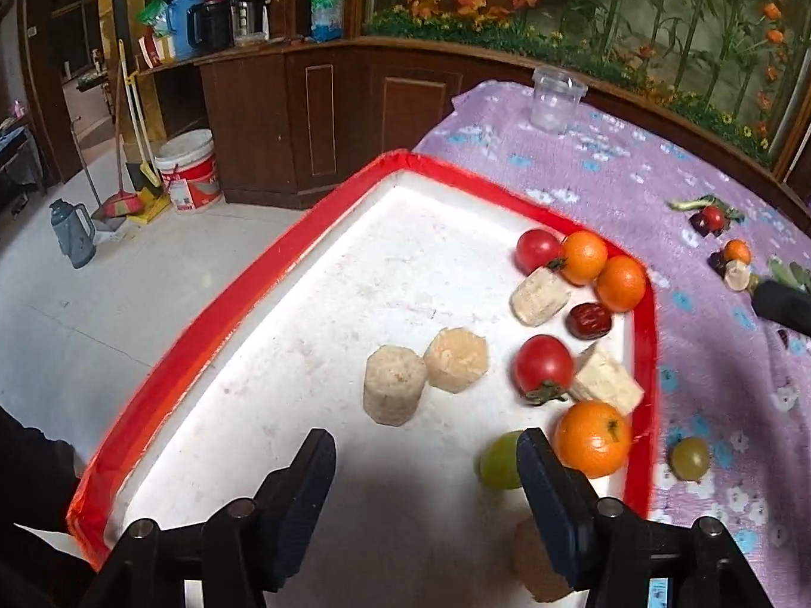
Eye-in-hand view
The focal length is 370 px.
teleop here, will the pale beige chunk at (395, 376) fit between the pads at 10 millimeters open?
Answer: no
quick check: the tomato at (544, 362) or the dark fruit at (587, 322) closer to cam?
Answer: The tomato, I think.
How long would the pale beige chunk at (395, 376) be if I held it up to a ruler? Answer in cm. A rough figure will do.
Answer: 3 centimeters, roughly.
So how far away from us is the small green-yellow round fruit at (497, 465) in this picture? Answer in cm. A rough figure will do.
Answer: Its depth is about 14 centimeters.
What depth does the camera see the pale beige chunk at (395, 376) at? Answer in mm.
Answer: 141 millimeters.
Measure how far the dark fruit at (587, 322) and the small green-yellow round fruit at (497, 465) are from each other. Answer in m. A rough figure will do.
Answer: That's roughly 0.10 meters.
